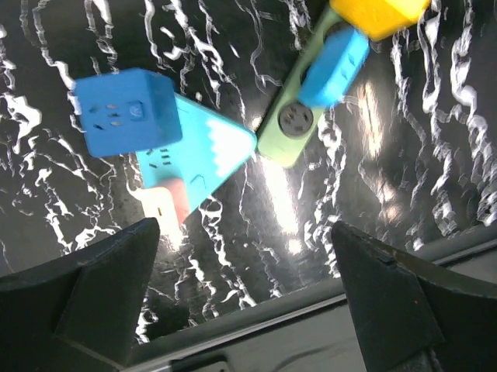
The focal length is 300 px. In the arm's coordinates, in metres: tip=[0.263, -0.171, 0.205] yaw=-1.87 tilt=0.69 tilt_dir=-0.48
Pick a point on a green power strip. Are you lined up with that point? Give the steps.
Green power strip: pixel (280, 146)
Where the gripper would land if it went straight down: (224, 180)
Offset right in the picture: about 0.057 m
Offset up in the picture: about 0.032 m
Picture right, in the arm's axes = (cos(yaw), sin(yaw)) = (cos(-1.87), sin(-1.87)) = (-0.295, -0.956)
Picture up, in the arm's axes = (-sin(yaw), cos(yaw)) = (0.956, -0.295)
Move = offset right * picture right + offset up * picture up = 0.057 * (-0.295, -0.956) + 0.032 * (0.956, -0.295) = (0.014, -0.064) m
New position = tip + move = (0.263, -0.171) + (0.014, -0.064) = (0.277, -0.235) m
Distance to move = sqrt(0.014^2 + (-0.064)^2) = 0.066 m
Lined up (within 0.02 m)? 0.066 >= 0.02, so no
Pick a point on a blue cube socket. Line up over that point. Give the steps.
Blue cube socket: pixel (128, 106)
Where the gripper would land if it went straight down: (224, 180)
Offset right in the picture: about -0.074 m
Offset up in the picture: about 0.064 m
Picture right, in the arm's axes = (cos(yaw), sin(yaw)) = (cos(-1.87), sin(-1.87)) = (-0.295, -0.956)
Picture up, in the arm's axes = (-sin(yaw), cos(yaw)) = (0.956, -0.295)
Move = offset right * picture right + offset up * picture up = -0.074 * (-0.295, -0.956) + 0.064 * (0.956, -0.295) = (0.083, 0.052) m
New position = tip + move = (0.263, -0.171) + (0.083, 0.052) = (0.346, -0.119) m
Distance to move = sqrt(0.083^2 + 0.052^2) = 0.098 m
Lined up already (within 0.02 m)? 0.098 >= 0.02, so no
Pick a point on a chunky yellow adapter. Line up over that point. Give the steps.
Chunky yellow adapter: pixel (378, 18)
Where the gripper would land if it went straight down: (224, 180)
Offset right in the picture: about 0.132 m
Offset up in the picture: about 0.145 m
Picture right, in the arm's axes = (cos(yaw), sin(yaw)) = (cos(-1.87), sin(-1.87)) = (-0.295, -0.956)
Picture up, in the arm's axes = (-sin(yaw), cos(yaw)) = (0.956, -0.295)
Move = offset right * picture right + offset up * picture up = 0.132 * (-0.295, -0.956) + 0.145 * (0.956, -0.295) = (0.100, -0.169) m
New position = tip + move = (0.263, -0.171) + (0.100, -0.169) = (0.363, -0.340) m
Distance to move = sqrt(0.100^2 + (-0.169)^2) = 0.196 m
Lined up already (within 0.02 m)? 0.196 >= 0.02, so no
